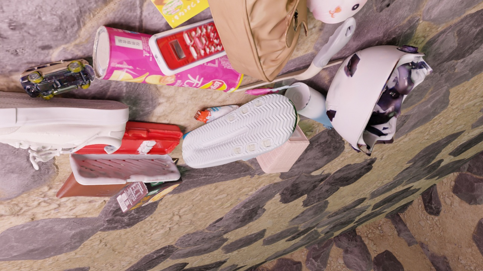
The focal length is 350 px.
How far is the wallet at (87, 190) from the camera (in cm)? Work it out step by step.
Edges: (62, 185), (127, 184)
Actual size parallel to the image plane ≈ 13.6 cm
Size in pixels = √((127 - 62)² + (185 - 184)²) = 65 px
Depth = focal length × actual size / size in pixels = 350 × 13.6 / 65 = 73.2 cm
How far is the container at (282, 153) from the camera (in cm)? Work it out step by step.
Edges: (263, 171), (306, 137)
Actual size parallel to the image plane ≈ 13.8 cm
Size in pixels = √((306 - 263)² + (171 - 137)²) = 55 px
Depth = focal length × actual size / size in pixels = 350 × 13.8 / 55 = 87.8 cm
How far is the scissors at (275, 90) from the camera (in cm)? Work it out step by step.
Edges: (245, 91), (298, 86)
Actual size parallel to the image plane ≈ 10.1 cm
Size in pixels = √((298 - 245)² + (91 - 86)²) = 53 px
Depth = focal length × actual size / size in pixels = 350 × 10.1 / 53 = 66.7 cm
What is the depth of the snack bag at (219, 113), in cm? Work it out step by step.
Edges: (194, 118), (239, 106)
Actual size parallel to the image plane ≈ 9.3 cm
Size in pixels = √((239 - 194)² + (118 - 106)²) = 47 px
Depth = focal length × actual size / size in pixels = 350 × 9.3 / 47 = 69.3 cm
